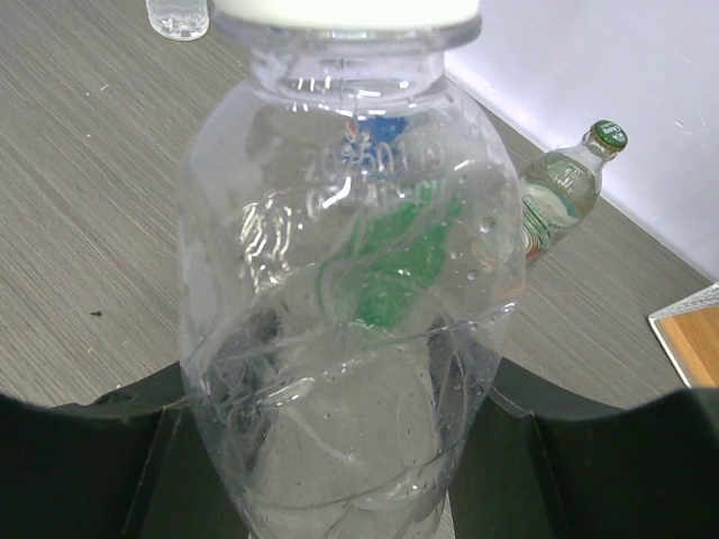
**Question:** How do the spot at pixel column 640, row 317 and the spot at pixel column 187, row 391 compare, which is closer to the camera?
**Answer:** The spot at pixel column 187, row 391

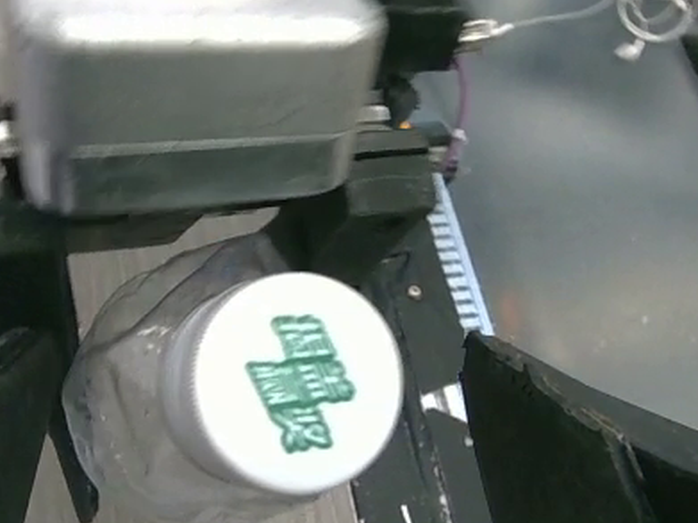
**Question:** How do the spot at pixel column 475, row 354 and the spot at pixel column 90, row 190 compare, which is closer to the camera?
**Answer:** The spot at pixel column 90, row 190

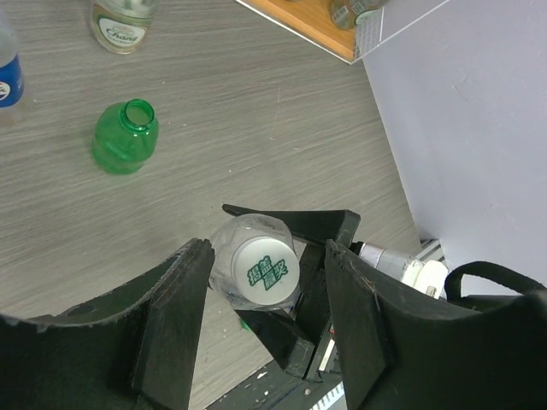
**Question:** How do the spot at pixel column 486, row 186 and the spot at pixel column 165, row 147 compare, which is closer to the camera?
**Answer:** The spot at pixel column 165, row 147

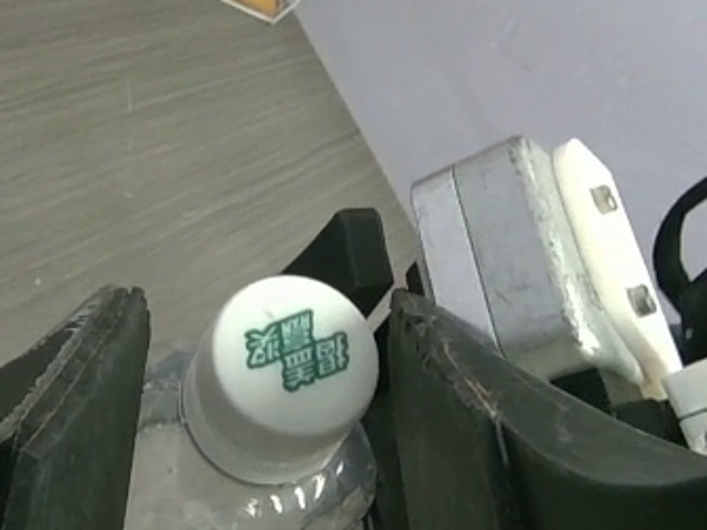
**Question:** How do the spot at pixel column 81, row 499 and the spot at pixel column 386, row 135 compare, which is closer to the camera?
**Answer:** The spot at pixel column 81, row 499

